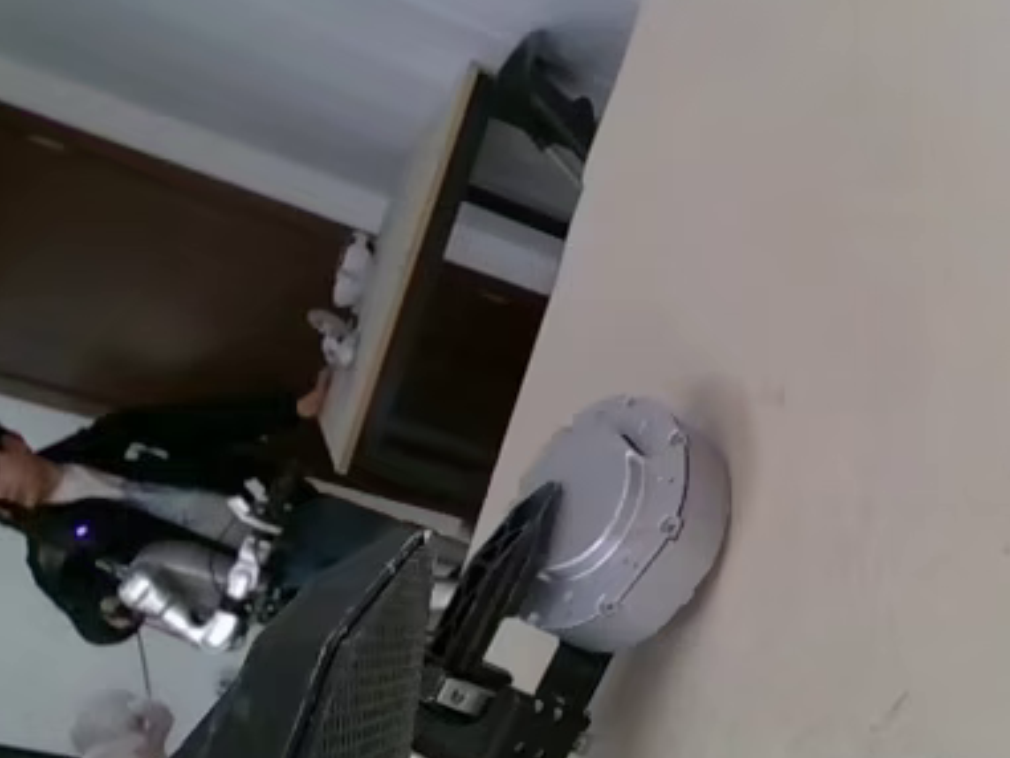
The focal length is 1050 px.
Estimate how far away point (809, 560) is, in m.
0.291
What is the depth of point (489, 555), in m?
0.361
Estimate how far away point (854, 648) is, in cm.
26.3
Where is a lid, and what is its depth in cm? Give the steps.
Position in the image: (611, 496)
Edge pixels: (623, 651), (629, 396)
Span in pixels = sqrt((629 - 623)^2 + (651 - 396)^2) = 255 px
Actual span: about 8.9 cm
Depth = focal length * actual span / span in pixels = 1050 * 8.9 / 255 = 36.6 cm
